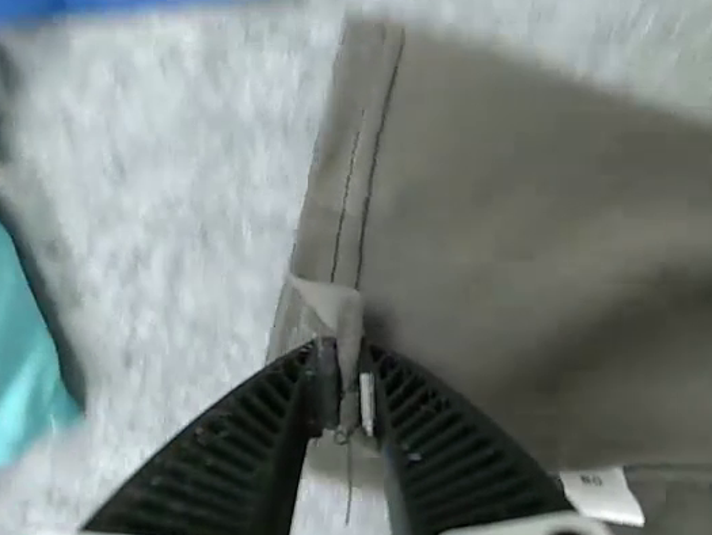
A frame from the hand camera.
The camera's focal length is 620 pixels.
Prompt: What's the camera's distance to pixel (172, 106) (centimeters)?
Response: 19.7

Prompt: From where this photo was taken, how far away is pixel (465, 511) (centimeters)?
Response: 8.3

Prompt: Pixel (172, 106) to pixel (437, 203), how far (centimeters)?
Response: 9.0

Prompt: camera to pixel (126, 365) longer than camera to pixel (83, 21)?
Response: Yep.

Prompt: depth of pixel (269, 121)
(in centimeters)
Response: 19.9

